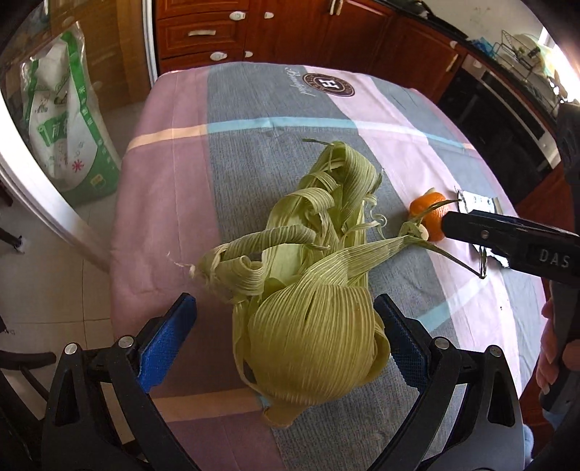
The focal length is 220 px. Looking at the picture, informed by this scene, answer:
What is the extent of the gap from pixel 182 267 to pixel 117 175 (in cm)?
76.3

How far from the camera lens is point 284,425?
7.2cm

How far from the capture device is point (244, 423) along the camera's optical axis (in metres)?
0.085

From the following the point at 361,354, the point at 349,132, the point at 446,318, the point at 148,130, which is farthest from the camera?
the point at 349,132

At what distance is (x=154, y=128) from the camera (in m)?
0.170

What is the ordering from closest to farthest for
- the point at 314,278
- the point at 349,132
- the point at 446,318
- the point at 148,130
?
the point at 314,278, the point at 446,318, the point at 148,130, the point at 349,132

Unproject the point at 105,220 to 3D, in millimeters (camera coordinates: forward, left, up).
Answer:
(583, 612, 49)

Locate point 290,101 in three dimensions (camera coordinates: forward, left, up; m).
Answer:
(0.222, -0.007, 0.152)

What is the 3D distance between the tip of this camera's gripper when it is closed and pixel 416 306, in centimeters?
9.6

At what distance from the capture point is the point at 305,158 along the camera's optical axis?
17.8 cm

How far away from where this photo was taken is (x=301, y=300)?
73mm

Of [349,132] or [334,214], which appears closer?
[334,214]

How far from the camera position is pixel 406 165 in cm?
20.7

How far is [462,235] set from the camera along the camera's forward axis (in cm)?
12.4

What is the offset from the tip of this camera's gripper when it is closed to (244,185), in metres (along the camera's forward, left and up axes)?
(0.024, 0.028, 0.070)

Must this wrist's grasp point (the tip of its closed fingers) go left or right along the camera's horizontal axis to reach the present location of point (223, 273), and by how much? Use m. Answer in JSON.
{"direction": "left", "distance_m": 0.022}

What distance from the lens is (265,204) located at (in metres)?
0.150

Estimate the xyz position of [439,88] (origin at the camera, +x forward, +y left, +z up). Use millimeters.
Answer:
(682, -730, 692)

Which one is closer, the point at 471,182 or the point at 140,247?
the point at 140,247

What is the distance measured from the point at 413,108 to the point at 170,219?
1.373 ft

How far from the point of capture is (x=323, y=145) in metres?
0.191

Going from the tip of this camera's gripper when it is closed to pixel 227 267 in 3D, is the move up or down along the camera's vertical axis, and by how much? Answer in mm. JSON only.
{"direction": "up", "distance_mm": 23}

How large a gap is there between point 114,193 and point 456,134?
3.366ft

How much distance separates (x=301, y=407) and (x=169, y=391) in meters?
0.073

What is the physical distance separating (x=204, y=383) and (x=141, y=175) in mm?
151

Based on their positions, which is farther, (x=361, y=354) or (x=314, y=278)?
(x=314, y=278)

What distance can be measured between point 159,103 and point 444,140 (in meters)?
0.416
